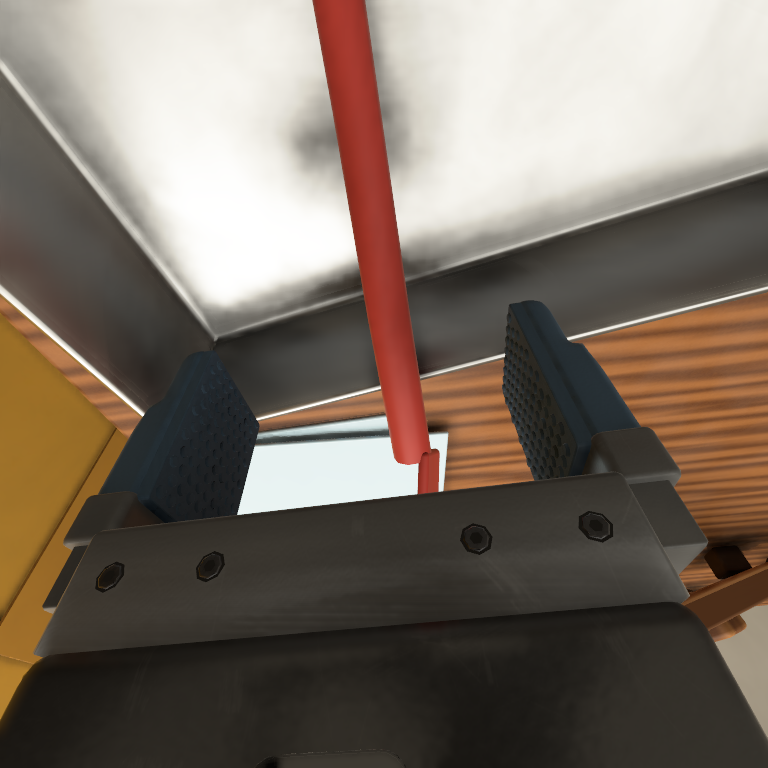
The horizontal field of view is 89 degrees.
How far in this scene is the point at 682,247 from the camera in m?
0.19

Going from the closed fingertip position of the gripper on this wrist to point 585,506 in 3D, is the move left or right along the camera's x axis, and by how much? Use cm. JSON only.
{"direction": "right", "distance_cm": 3.7}

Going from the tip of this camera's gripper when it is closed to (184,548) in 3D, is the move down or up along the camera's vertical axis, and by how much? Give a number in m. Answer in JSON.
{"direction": "down", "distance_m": 0.032}

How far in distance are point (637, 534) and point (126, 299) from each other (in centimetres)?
23.1

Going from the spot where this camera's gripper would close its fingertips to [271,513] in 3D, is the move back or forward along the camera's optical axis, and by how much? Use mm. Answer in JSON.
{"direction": "back", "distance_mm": 62}

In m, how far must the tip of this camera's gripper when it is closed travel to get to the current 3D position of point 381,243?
0.05

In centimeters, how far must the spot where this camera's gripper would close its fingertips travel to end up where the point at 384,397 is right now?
4.4

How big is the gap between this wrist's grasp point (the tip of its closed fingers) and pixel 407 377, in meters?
0.04

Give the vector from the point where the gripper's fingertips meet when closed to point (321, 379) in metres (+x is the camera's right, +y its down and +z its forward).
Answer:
(-0.027, 0.002, 0.070)

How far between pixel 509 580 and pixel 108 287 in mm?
218

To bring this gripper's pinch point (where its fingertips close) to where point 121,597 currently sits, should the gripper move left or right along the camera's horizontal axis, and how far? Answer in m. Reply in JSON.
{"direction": "left", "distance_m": 0.037}

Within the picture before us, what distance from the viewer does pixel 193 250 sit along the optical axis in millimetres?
220

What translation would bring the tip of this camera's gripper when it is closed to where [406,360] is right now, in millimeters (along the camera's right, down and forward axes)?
(15, -6, 32)

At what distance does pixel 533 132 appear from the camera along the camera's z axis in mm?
187

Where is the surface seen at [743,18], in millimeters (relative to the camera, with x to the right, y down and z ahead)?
(149, -152, 161)

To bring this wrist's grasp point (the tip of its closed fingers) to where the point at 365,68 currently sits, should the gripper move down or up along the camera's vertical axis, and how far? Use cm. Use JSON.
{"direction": "up", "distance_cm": 10.6}

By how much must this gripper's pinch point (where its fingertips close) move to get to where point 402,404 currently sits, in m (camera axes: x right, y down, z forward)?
(0.013, 0.013, 0.037)

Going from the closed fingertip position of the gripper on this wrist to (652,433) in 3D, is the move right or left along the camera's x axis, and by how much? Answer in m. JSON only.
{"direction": "right", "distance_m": 0.056}

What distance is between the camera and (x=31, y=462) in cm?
110.6

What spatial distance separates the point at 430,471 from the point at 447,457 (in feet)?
0.68
